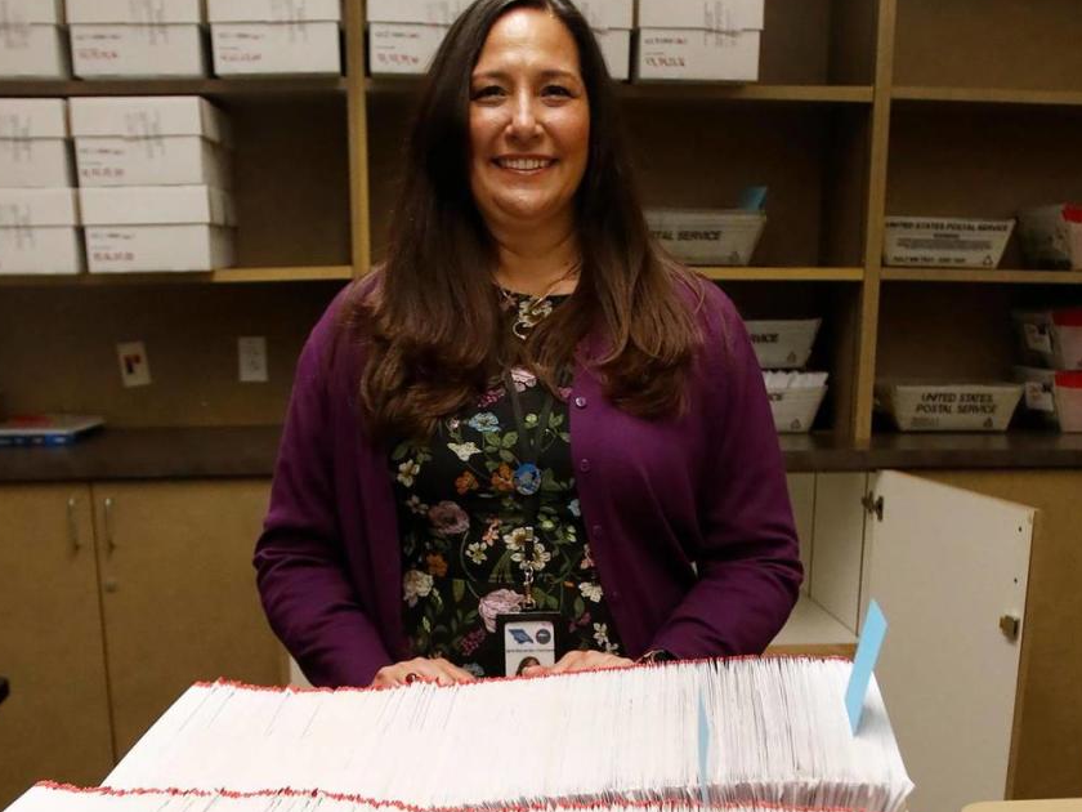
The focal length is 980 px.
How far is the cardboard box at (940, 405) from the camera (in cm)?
242.6
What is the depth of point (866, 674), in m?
0.519
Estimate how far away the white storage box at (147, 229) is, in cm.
208.4
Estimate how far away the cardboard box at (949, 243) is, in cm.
235.0
